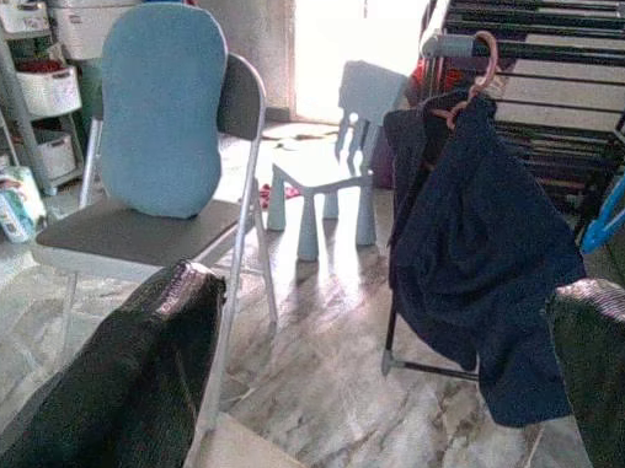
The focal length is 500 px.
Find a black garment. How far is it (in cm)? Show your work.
Pixel: (484, 248)
Edges: (479, 98), (494, 417)
Size in the image = sqrt((494 - 479)^2 + (417 - 98)^2) = 319 px
True size: about 39.5 cm
Depth = focal length * true size / size in the image = 500 * 39.5 / 319 = 61.9 cm
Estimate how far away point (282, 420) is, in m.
1.08
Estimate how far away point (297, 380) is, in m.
1.19
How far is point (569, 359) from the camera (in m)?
0.10
